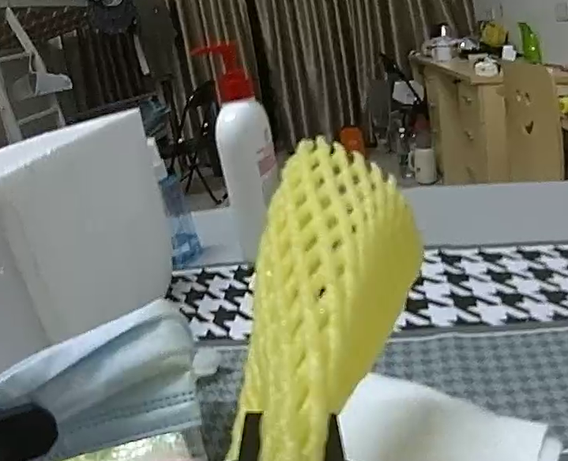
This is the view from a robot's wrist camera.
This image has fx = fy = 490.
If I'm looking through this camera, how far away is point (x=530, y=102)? Its depth is about 103.1 centimeters.
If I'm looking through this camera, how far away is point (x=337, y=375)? Its depth is about 10.1 centimeters.
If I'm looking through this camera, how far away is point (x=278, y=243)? Its depth is about 13.3 centimeters.
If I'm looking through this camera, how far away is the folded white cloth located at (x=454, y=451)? Its depth is about 17.8 centimeters.
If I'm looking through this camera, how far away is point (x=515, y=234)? Its depth is about 41.4 centimeters.
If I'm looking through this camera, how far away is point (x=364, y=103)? Its depth is about 373.9 centimeters.
